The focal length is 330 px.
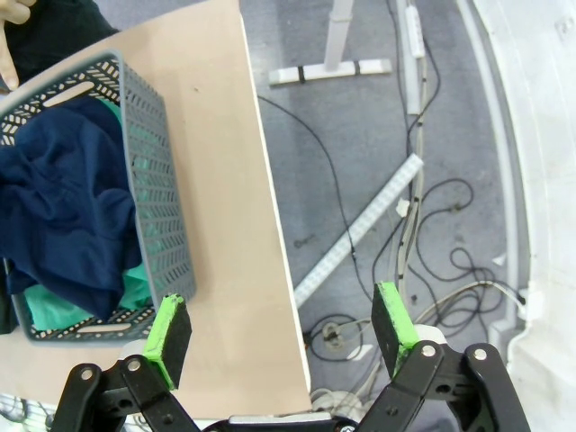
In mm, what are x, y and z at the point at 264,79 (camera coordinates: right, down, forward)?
(-96, -597, 1269)

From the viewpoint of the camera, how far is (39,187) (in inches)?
9.90

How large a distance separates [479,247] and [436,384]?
138.3 cm

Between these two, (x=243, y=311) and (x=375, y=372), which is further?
(x=375, y=372)

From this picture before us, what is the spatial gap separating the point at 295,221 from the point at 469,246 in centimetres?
74.5

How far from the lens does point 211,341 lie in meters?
0.405

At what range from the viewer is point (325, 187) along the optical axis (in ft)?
4.199

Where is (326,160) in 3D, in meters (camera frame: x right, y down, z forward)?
(0.154, -0.249, 1.273)

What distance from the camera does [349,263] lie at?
129.8cm

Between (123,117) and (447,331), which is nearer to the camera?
(123,117)

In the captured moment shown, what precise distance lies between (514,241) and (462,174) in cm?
39.3

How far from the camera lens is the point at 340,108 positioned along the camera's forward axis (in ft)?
4.119

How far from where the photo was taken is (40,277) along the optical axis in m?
0.248

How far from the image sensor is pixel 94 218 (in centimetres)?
26.3

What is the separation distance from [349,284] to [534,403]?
0.969 m

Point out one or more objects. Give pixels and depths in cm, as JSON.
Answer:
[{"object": "counter", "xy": [243, 180], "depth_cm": 38.9}]

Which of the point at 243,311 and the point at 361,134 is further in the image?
the point at 361,134

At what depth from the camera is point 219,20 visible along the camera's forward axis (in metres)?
0.377
